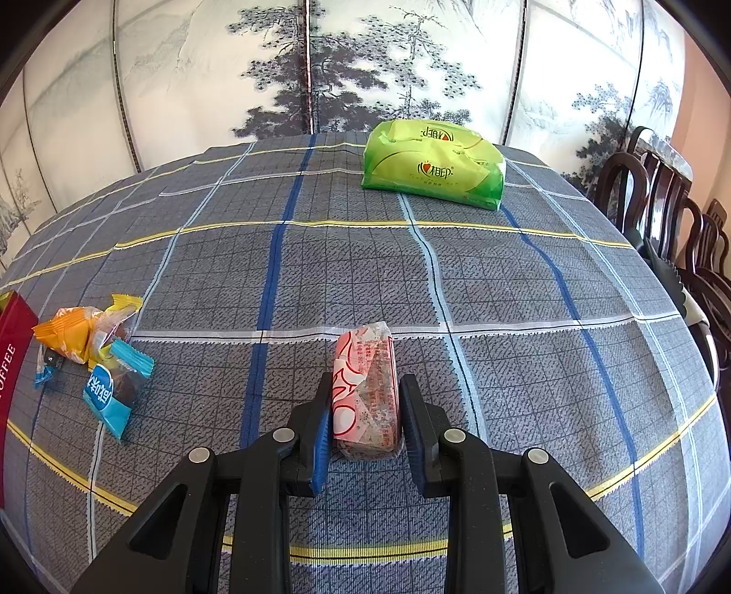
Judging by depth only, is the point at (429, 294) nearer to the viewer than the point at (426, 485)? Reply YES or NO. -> NO
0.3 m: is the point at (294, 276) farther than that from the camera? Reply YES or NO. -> NO
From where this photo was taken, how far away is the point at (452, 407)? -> 0.123 m
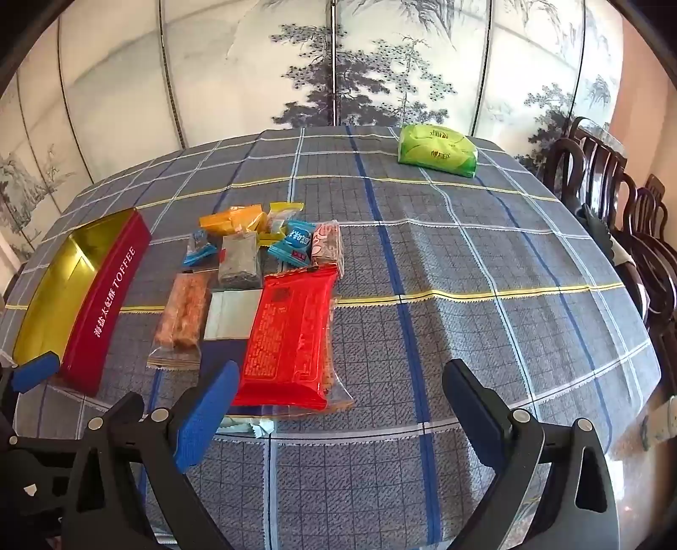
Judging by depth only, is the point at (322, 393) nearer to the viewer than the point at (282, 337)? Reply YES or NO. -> YES
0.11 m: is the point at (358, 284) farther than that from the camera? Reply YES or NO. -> YES
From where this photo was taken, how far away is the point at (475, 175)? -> 0.392 m
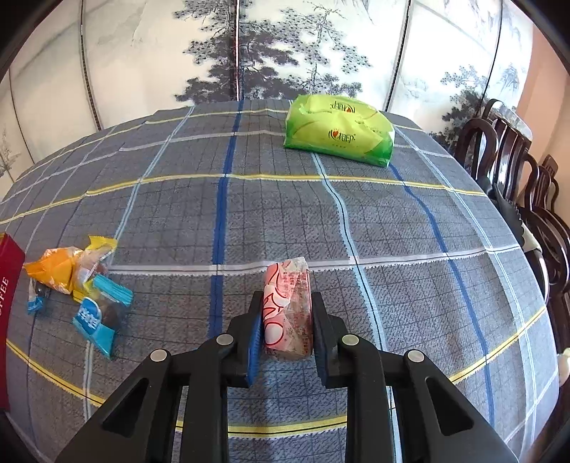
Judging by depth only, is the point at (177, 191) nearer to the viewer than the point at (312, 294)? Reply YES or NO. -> NO
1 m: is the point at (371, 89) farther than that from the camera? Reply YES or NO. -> NO
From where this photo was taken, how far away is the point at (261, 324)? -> 0.099 m
